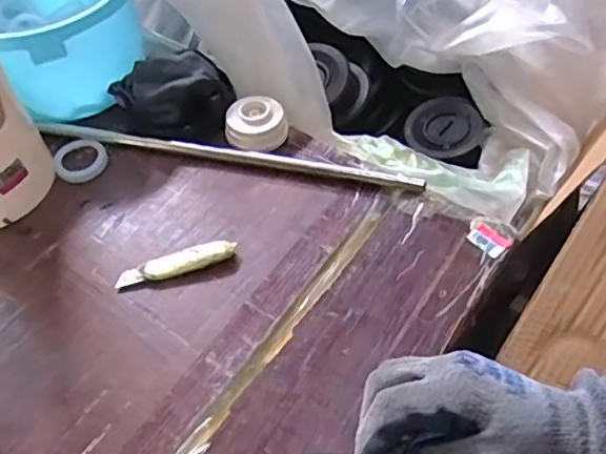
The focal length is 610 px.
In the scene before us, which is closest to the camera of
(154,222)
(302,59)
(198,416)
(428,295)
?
(198,416)

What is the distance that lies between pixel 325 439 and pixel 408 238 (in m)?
0.21

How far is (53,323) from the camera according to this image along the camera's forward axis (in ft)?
1.76

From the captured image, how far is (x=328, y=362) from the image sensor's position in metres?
0.51

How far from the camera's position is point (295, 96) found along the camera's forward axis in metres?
0.70

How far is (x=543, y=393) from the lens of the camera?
0.34m

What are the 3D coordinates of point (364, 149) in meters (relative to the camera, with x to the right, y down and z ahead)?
(0.073, -0.091, 0.715)

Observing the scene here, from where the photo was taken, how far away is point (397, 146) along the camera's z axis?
2.321 ft

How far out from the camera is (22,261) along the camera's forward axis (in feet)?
1.92

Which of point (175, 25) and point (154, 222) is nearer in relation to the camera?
point (154, 222)

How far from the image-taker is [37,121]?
681mm

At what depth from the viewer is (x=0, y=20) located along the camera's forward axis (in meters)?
0.74

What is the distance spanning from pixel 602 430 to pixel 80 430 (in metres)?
0.37

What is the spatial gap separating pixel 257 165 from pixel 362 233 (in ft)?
0.46

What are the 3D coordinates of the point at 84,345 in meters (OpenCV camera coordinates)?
(-0.187, 0.102, 0.521)

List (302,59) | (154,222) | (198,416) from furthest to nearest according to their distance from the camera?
1. (302,59)
2. (154,222)
3. (198,416)

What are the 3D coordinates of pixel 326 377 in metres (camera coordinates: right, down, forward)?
(0.020, 0.125, 0.501)

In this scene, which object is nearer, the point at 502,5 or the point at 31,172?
the point at 31,172

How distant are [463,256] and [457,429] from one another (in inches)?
10.43

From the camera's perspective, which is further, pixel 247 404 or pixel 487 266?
pixel 487 266

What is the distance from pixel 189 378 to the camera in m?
0.50

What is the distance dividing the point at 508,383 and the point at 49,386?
366 mm

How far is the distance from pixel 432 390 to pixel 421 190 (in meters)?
0.32
